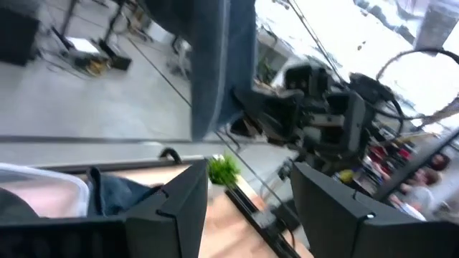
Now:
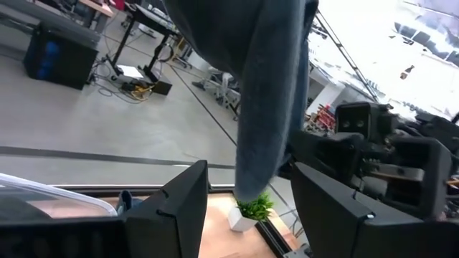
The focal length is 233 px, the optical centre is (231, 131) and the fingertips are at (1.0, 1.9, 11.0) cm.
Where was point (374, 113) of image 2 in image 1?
[314, 74]
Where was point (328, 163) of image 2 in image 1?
[275, 117]
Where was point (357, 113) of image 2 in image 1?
[301, 75]
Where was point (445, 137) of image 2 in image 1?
[368, 92]
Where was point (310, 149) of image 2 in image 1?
[260, 106]
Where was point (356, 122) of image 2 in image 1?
[300, 82]
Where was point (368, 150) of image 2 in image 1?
[307, 105]
